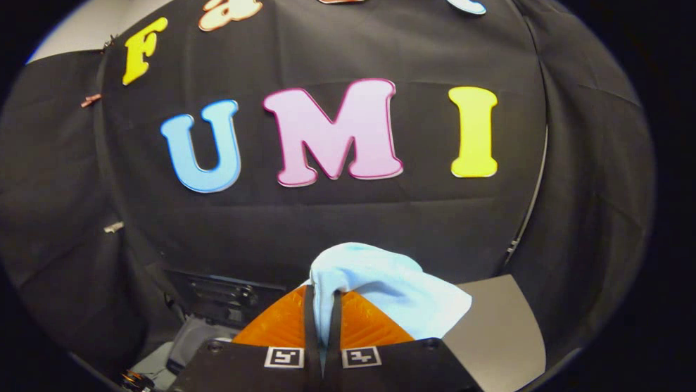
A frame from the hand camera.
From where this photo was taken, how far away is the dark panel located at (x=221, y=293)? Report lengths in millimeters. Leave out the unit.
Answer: 422
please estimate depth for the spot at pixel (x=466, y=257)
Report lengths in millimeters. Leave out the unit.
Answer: 736
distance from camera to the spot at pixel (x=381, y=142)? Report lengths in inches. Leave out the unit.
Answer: 23.4
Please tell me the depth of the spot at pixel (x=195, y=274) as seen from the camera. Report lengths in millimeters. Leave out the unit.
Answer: 426
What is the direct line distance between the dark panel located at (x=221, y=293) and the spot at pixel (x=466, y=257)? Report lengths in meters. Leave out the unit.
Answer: 0.782
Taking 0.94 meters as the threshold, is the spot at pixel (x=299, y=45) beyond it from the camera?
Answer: no
